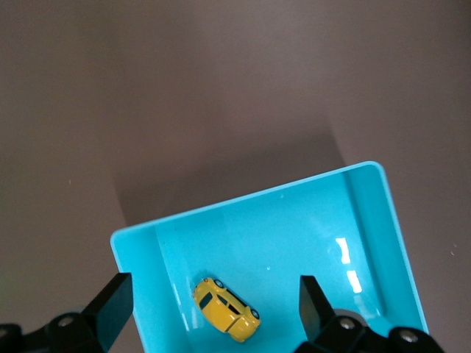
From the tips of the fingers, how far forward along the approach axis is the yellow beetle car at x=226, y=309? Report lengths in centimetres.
21.6 cm.
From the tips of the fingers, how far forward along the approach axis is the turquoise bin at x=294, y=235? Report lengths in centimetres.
24.9 cm.
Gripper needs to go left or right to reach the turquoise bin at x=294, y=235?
Right.
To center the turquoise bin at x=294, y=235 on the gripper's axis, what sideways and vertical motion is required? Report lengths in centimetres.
Right by 9.8 cm; down by 5.5 cm.
